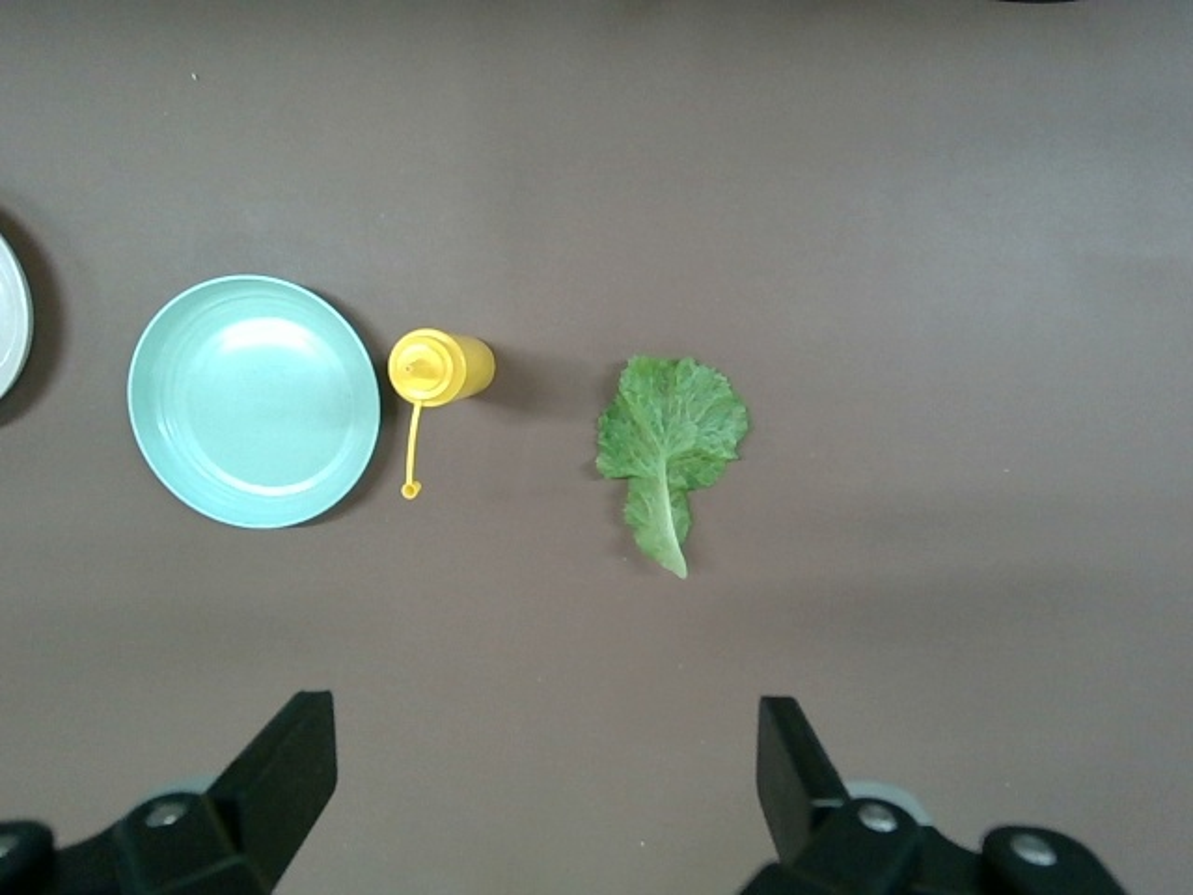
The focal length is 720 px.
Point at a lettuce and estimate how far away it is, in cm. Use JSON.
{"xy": [668, 439], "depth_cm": 56.7}
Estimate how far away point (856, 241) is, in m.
0.56
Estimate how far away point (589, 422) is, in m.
0.59
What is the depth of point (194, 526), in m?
0.60
